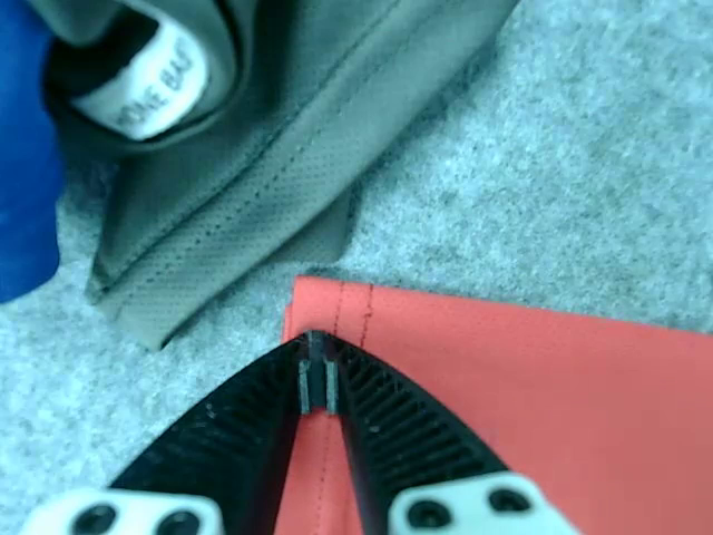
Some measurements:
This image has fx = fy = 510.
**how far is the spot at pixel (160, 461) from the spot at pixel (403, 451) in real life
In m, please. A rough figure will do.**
The distance is about 0.04 meters.

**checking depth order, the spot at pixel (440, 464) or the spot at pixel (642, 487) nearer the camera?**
It's the spot at pixel (440, 464).

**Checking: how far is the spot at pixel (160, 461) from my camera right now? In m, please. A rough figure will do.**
Somewhere near 0.08 meters.

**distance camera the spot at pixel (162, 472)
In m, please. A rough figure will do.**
0.08 meters, roughly.

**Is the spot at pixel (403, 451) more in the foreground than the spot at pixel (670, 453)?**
Yes.

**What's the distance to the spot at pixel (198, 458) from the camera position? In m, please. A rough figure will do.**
About 0.09 meters from the camera.

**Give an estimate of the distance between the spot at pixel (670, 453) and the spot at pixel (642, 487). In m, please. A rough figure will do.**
Approximately 0.01 meters.

